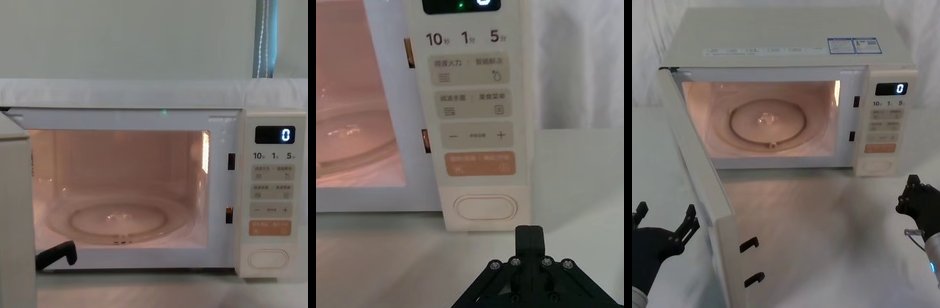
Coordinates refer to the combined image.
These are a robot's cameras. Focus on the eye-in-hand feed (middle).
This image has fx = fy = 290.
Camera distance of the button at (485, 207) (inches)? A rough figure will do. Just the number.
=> 10
